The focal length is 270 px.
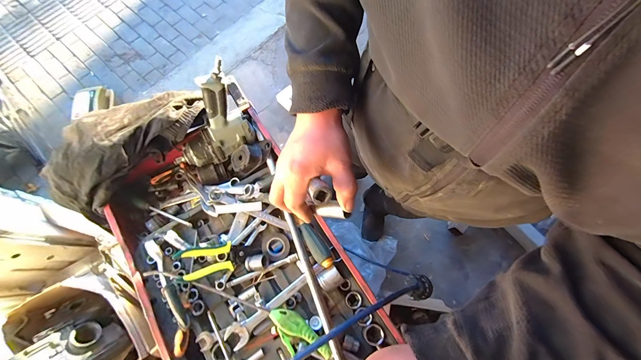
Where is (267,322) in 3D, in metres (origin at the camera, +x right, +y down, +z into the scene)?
(-0.100, 0.271, 0.513)

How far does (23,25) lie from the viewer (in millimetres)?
1823

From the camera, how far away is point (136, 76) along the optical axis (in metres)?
1.715

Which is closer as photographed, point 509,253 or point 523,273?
point 523,273

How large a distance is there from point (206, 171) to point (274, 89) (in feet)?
3.636

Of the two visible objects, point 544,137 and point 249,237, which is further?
point 249,237

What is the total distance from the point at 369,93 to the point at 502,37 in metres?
0.217

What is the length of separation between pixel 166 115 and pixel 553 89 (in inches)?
23.26

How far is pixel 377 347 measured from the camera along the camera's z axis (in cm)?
49.6

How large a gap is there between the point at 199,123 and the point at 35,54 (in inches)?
80.61

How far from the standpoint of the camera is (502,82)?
0.155 m

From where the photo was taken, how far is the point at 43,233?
1089mm

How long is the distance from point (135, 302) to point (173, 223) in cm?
70.1

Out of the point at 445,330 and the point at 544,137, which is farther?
the point at 445,330

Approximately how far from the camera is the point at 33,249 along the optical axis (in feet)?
3.376

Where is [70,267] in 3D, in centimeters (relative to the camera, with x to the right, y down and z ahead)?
(-112.9, 39.4, 121.9)

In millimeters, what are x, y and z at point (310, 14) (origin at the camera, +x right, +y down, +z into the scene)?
(-12, -205, 334)

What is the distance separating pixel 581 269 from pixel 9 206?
5.431ft

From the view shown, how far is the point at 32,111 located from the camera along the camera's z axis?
159.0cm

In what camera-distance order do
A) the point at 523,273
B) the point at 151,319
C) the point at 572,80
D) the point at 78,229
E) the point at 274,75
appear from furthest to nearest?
the point at 274,75 → the point at 78,229 → the point at 151,319 → the point at 523,273 → the point at 572,80

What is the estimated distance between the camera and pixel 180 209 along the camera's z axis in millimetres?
634

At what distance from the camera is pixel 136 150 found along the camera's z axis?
534mm

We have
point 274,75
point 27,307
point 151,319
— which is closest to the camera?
point 151,319
